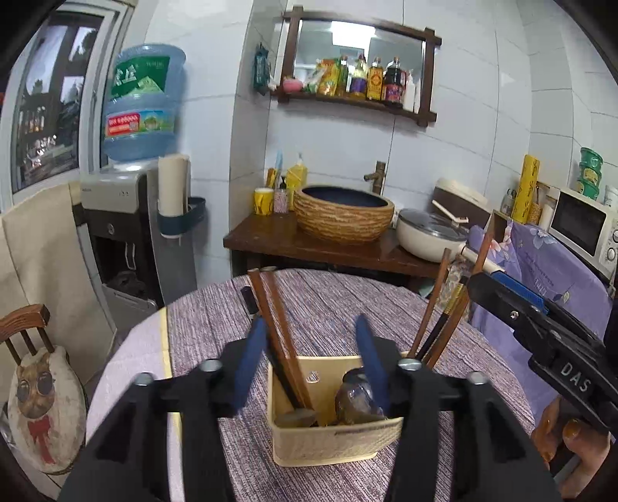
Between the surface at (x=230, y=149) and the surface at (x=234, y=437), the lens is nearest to the surface at (x=234, y=437).
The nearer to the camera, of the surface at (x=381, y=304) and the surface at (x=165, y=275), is the surface at (x=381, y=304).
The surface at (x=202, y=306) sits 44.6 centimetres from the camera.
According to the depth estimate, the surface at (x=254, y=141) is 88.1 centimetres from the camera.
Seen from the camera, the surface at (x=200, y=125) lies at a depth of 65.0 centimetres.
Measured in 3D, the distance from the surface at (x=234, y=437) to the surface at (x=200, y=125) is 84.8 centimetres.
